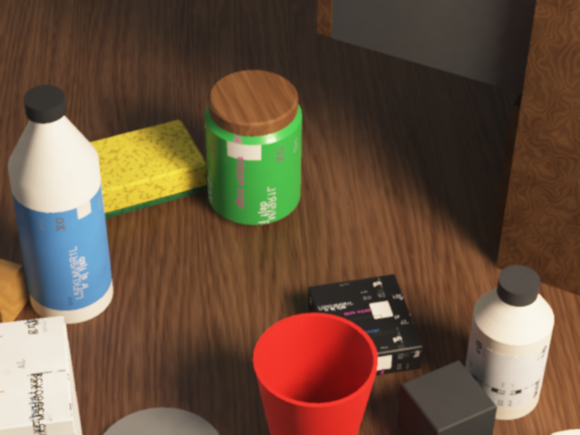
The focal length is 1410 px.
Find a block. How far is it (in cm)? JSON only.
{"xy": [445, 404], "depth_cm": 102.1}
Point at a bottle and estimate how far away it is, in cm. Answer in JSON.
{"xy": [510, 342], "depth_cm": 101.8}
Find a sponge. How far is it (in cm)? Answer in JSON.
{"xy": [149, 168], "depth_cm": 123.9}
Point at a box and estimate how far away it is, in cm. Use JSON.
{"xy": [374, 316], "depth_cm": 111.7}
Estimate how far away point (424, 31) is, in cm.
109.9
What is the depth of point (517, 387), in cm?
105.1
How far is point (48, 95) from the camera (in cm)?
103.3
